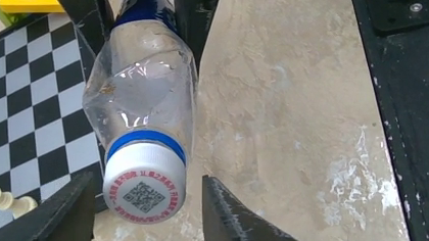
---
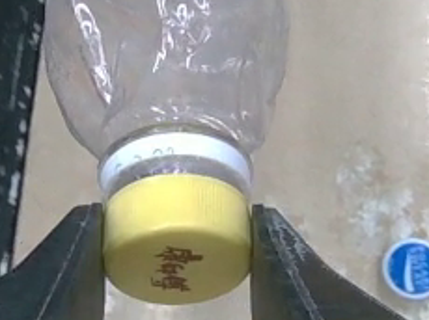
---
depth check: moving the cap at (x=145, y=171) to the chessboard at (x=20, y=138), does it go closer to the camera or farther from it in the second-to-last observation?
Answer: farther
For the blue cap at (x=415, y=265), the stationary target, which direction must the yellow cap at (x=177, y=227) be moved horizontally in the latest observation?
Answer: right
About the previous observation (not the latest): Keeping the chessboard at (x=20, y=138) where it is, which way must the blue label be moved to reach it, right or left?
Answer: left
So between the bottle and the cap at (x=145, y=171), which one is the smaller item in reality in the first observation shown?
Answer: the cap
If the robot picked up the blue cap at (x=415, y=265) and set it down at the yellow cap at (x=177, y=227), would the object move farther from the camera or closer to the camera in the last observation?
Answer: closer
